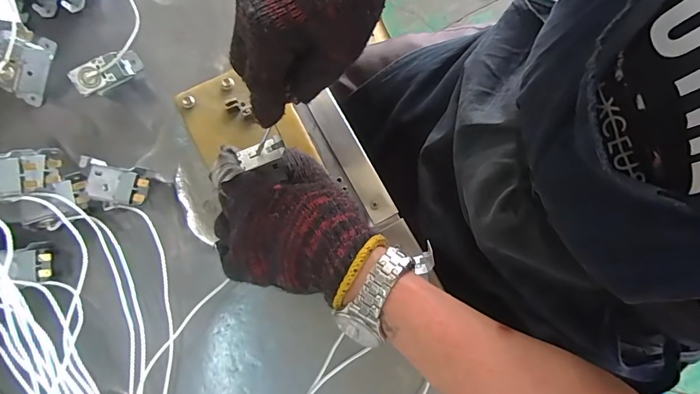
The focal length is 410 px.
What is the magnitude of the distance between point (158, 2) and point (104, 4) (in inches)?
3.11

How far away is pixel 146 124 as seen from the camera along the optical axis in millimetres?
411

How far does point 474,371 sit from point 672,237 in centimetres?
12.5

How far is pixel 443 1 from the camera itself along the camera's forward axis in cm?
120.2

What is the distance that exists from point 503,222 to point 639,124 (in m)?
0.152

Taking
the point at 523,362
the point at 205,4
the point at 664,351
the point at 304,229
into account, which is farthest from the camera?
the point at 205,4

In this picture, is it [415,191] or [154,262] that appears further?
[415,191]

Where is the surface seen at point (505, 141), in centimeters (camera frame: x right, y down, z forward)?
(14.2, -5.1, 36.2)

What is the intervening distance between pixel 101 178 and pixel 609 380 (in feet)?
1.362

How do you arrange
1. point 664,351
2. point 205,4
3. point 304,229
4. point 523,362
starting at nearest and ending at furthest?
point 523,362 → point 304,229 → point 664,351 → point 205,4

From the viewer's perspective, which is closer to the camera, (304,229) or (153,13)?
(304,229)

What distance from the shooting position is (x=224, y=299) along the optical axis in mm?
368

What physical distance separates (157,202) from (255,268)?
14.6cm

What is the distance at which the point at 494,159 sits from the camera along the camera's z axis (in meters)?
0.366

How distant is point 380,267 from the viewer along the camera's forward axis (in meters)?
0.264

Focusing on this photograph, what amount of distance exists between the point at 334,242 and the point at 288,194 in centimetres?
5.0

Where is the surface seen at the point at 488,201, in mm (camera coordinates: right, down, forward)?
(126, 4, 363)

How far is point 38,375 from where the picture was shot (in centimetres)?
30.9

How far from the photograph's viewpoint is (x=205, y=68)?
0.410 m

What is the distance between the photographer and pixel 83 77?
375 millimetres

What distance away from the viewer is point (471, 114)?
0.389 m

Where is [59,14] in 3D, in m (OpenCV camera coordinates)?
(-0.310, -0.195, 0.439)
